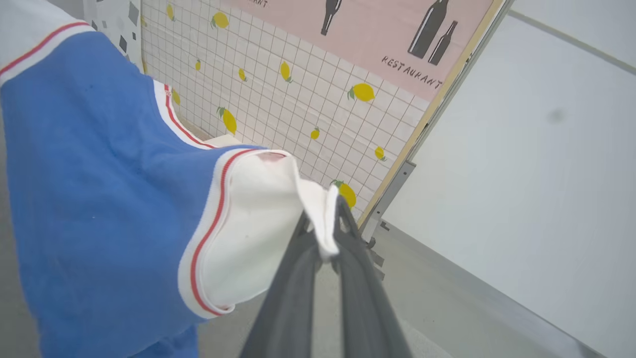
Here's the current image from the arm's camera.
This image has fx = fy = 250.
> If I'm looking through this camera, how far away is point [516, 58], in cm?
68.1cm.
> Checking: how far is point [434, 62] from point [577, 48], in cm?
39.0cm.
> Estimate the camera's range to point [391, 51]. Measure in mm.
668mm.
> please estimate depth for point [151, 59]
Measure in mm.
1138mm.
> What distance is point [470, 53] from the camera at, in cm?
58.9cm.
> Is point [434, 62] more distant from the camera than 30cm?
Yes.
